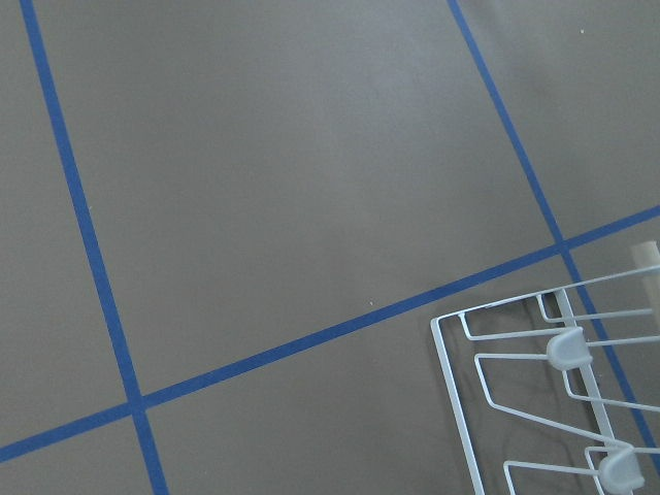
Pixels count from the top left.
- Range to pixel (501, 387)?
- Approximately 0.423m
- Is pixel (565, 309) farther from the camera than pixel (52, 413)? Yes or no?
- Yes
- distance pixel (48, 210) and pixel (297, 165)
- Approximately 0.210m
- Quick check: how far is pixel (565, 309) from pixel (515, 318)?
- Approximately 0.054m
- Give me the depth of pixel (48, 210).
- Approximately 0.390m
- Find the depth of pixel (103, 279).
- Approximately 0.386m
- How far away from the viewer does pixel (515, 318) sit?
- Approximately 0.441m
